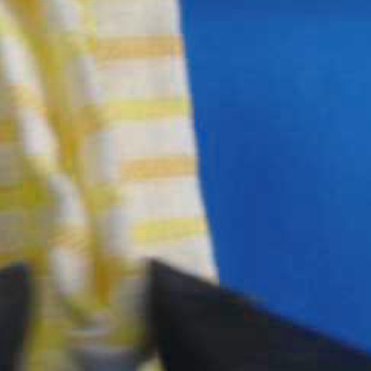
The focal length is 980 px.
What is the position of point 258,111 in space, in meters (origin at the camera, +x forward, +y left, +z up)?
(0.216, -0.016, 0.016)

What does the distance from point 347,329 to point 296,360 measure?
99 mm

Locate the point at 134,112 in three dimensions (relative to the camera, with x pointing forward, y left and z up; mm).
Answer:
(198, 10, 15)

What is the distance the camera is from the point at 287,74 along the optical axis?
22.0 cm

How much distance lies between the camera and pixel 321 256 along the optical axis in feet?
0.69

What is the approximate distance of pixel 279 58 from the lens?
221 millimetres

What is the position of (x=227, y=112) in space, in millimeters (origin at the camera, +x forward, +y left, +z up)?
(215, -9, 16)

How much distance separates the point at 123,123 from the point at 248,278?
4.2 centimetres

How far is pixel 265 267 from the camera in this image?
0.21 metres

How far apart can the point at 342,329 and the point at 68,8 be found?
8.7 centimetres

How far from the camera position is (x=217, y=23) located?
8.67 inches

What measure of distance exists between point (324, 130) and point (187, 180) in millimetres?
39

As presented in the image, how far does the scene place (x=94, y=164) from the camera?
0.18 meters

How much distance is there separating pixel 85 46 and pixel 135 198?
0.107 ft

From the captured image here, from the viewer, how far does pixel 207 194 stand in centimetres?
20.8

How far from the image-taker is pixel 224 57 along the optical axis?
0.22 meters

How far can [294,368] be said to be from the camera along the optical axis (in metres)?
0.11

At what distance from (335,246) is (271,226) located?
0.01 metres
